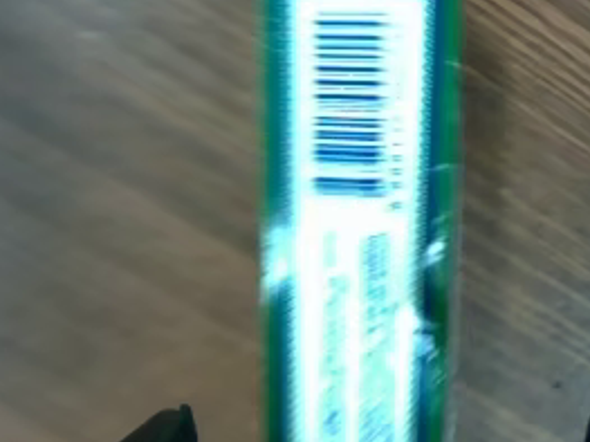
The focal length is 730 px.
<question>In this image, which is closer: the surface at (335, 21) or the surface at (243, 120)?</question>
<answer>the surface at (335, 21)</answer>
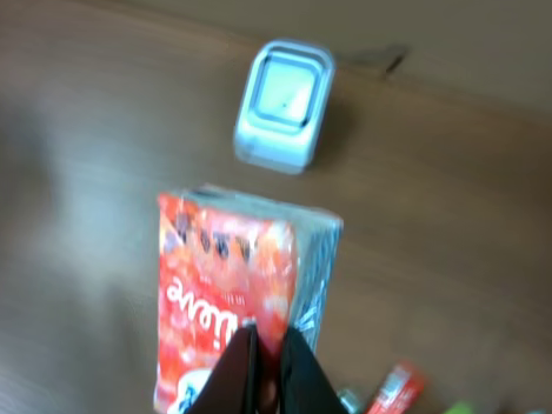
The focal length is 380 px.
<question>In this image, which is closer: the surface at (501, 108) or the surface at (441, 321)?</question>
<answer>the surface at (441, 321)</answer>
